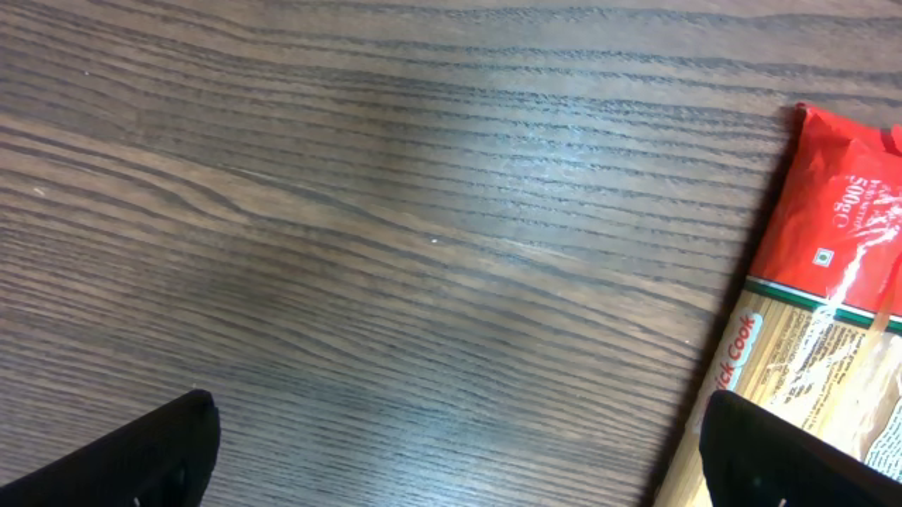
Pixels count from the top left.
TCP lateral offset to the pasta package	13.1 cm right
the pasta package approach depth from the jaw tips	6.3 cm
